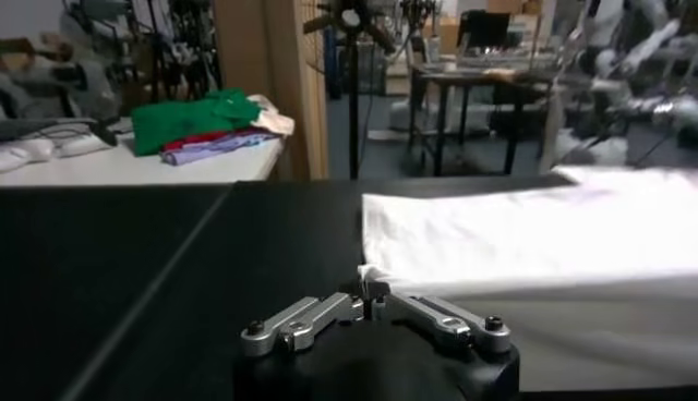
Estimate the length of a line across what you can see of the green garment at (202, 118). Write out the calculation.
Actual size: about 28.4 cm
Edge pixels: (134, 132), (258, 107)
Size in the image = sqrt((258 - 134)^2 + (132 - 107)^2) = 126 px
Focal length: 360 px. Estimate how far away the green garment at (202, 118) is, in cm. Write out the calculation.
Distance from the camera = focal length * actual size / size in the image = 360 * 28.4 / 126 = 81.1 cm
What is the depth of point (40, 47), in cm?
332.8
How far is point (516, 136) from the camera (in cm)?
236.6
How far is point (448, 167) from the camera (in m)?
2.88
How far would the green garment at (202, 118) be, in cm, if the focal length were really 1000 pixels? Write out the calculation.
Distance from the camera = focal length * actual size / size in the image = 1000 * 28.4 / 126 = 225.4 cm
